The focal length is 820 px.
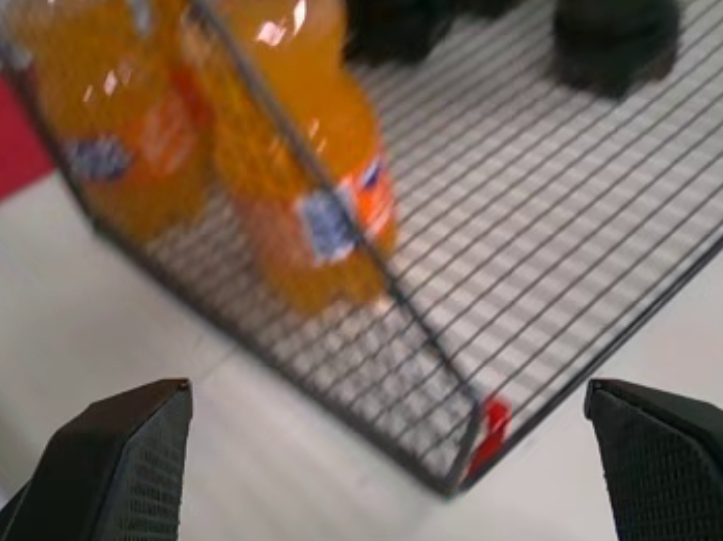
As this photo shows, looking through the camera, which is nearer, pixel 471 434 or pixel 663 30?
pixel 471 434

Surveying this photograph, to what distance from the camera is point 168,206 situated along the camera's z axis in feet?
1.31

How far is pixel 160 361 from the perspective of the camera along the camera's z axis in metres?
0.34

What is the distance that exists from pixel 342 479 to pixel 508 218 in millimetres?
143

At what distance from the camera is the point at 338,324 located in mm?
334

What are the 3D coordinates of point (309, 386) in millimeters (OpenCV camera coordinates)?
(-20, 45, 311)

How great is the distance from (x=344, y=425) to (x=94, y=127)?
0.18 metres

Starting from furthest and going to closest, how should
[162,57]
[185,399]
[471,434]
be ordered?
[162,57] > [471,434] > [185,399]

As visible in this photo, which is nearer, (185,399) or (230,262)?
(185,399)

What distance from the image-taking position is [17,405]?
13.39 inches

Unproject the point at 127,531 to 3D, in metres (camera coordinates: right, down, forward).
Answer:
(-0.021, 0.024, 0.072)

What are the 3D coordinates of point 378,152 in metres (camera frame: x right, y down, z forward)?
(0.006, -0.043, 0.306)

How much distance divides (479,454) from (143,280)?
188mm

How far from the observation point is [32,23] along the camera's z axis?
13.13 inches

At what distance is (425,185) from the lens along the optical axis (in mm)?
391

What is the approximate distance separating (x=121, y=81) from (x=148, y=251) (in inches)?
3.23

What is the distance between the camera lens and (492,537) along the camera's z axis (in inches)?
9.87

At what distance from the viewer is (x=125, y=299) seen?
37.6 cm

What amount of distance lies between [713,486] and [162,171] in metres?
0.34

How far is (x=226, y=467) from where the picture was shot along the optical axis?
29.3cm

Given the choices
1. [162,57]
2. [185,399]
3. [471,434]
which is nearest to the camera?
[185,399]

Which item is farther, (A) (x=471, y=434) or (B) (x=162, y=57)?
(B) (x=162, y=57)

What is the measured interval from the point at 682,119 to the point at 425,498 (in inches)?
8.93
